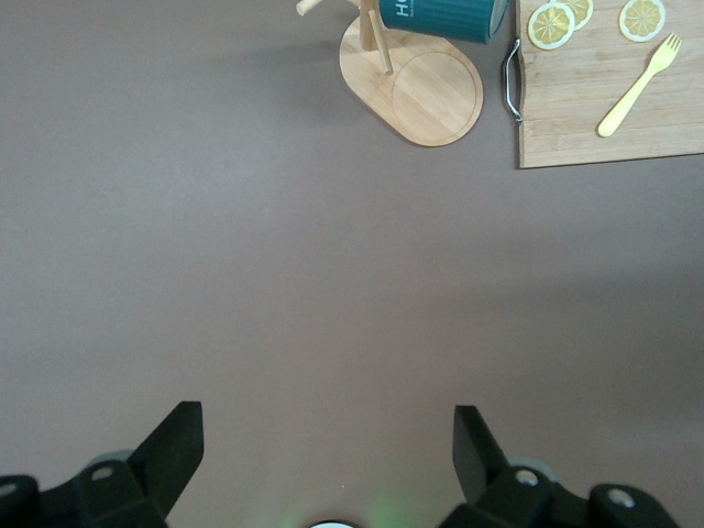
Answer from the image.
TCP correction for the dark teal cup seen at (473, 21) - Right 11.1 cm, then up 25.6 cm.
